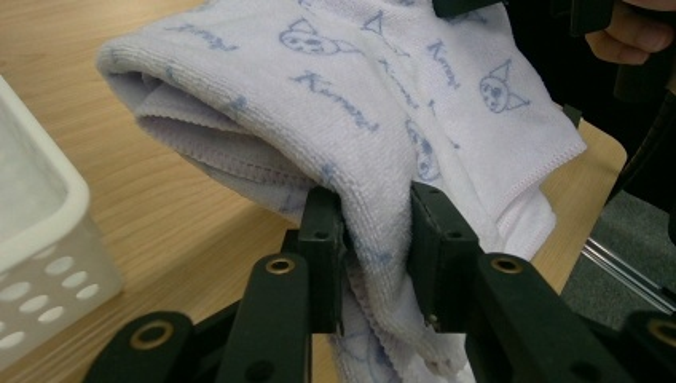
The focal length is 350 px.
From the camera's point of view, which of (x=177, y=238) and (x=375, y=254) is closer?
(x=375, y=254)

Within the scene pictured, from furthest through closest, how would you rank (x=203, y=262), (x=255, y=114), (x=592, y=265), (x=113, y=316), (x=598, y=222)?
(x=598, y=222), (x=592, y=265), (x=203, y=262), (x=113, y=316), (x=255, y=114)

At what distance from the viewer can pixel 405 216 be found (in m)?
0.09

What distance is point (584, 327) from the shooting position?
0.173 ft

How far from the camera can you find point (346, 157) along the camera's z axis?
0.08 m

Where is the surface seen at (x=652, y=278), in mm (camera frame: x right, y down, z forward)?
(1012, 279, 1106)

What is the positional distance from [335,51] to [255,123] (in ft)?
0.12

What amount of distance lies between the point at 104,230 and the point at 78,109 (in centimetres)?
11.2

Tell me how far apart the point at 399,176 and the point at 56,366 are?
0.599 ft

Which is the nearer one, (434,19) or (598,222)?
(434,19)

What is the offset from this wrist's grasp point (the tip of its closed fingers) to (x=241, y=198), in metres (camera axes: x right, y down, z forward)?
(-0.075, -0.003, 0.119)

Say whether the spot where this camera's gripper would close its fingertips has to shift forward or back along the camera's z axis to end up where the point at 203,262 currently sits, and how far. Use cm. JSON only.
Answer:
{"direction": "forward", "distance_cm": 8.8}

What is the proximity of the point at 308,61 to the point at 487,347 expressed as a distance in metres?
0.08

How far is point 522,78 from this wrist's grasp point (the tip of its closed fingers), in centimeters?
13.2

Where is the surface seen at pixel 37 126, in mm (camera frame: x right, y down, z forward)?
(-121, -26, 139)

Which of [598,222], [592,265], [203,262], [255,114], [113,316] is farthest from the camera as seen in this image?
[598,222]

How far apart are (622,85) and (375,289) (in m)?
0.23

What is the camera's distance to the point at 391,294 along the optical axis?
0.09 metres

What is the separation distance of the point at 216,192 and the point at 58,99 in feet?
0.48

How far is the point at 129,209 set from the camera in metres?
0.21

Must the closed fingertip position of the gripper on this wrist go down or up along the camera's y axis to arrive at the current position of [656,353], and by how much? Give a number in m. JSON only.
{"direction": "down", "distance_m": 0.017}

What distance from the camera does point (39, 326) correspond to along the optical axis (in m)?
0.15

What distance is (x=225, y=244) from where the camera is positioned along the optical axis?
211 millimetres

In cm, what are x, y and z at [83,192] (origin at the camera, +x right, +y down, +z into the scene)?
(-9.2, 0.0, 12.4)

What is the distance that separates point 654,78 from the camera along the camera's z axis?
0.21m

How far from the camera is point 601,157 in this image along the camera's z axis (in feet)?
1.11

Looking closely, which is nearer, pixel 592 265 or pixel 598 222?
pixel 592 265
